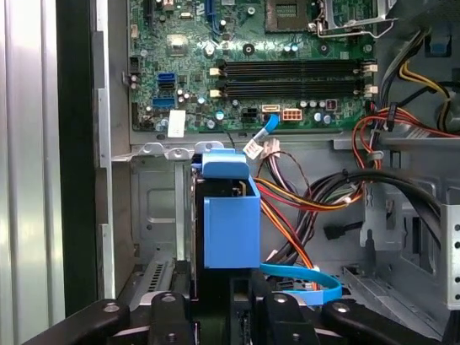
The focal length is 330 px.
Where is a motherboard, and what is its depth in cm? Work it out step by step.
Position in the image: (246, 30)
Edges: (130, 36), (376, 36)
Apparent size = 376 − 130 = 246 px
True size ≈ 24.6 cm
Distance = focal length × true size / apparent size = 330 × 24.6 / 246 = 33.0 cm
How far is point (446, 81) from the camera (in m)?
0.342
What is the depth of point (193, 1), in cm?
33.6
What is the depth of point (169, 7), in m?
0.328
